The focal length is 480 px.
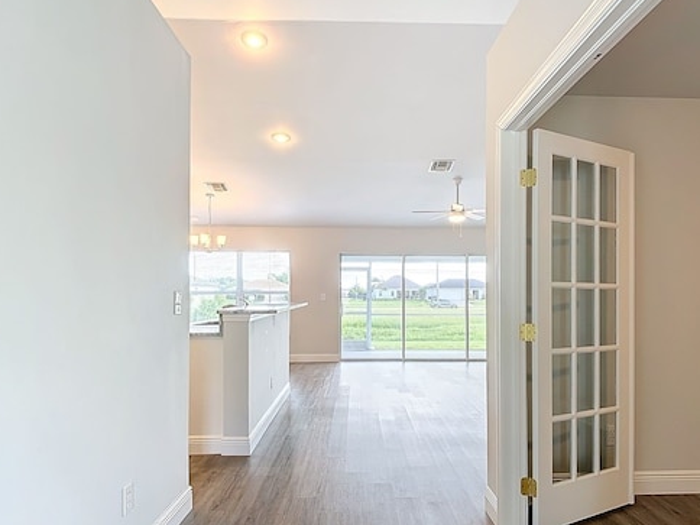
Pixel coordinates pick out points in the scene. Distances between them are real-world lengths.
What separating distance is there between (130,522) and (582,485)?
221 cm

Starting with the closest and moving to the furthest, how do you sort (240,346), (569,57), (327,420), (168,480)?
(569,57) → (168,480) → (240,346) → (327,420)

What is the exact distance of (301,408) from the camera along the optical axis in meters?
5.17

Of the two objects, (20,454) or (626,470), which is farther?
(626,470)

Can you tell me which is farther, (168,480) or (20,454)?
(168,480)

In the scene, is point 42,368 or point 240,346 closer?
point 42,368

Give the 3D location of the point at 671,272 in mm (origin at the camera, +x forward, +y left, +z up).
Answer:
(2938, -2030, -66)

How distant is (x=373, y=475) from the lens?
3181mm

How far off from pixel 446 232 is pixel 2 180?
314 inches

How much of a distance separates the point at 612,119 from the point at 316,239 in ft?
20.8

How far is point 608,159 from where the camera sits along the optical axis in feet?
8.82

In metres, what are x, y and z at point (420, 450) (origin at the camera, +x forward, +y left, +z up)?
(3.70, -0.56, -1.48)

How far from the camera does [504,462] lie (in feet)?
7.77

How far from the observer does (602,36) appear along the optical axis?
5.12 ft

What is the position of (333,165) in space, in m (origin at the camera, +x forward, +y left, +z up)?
(5.92, 0.19, 1.17)

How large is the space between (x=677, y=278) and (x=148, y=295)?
3.07 metres

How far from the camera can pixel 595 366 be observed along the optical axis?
8.56 ft

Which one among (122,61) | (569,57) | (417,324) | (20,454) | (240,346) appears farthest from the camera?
(417,324)

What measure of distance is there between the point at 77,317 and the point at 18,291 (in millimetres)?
291

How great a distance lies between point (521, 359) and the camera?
240cm

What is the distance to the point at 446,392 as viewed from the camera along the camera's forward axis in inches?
234

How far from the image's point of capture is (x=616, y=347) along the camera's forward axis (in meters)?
2.68

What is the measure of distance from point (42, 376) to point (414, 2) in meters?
2.67
